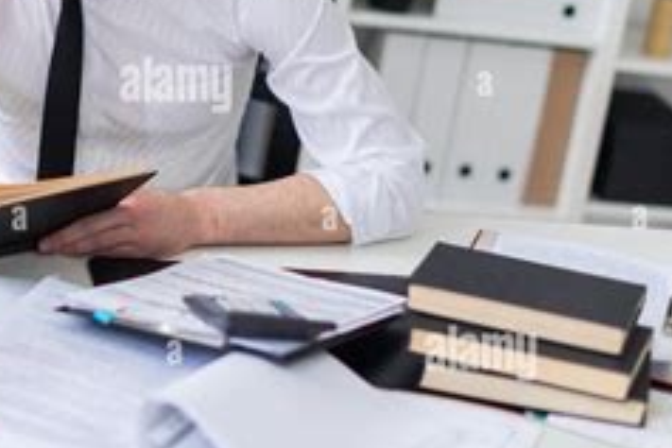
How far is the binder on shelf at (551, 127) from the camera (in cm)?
365.6
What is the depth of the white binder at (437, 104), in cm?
359.6
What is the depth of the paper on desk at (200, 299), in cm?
178.9
